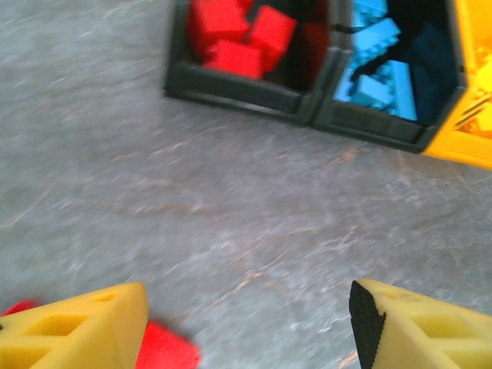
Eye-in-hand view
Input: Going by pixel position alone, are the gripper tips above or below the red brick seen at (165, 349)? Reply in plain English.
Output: In the shot, the gripper tips are above the red brick seen at (165, 349).
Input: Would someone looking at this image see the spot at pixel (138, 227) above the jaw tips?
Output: Yes.
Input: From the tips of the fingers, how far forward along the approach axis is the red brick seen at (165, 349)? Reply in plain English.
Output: The approach depth from the fingertips to the red brick seen at (165, 349) is about 5.8 centimetres.
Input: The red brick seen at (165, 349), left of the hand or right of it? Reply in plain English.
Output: To line up with the red brick seen at (165, 349), the gripper must shift left.
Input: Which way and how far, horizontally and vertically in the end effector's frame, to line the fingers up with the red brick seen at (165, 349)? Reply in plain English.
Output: In the gripper's own frame, pointing the fingers straight at the red brick seen at (165, 349) calls for a shift of 5.1 centimetres to the left and 10.7 centimetres down.
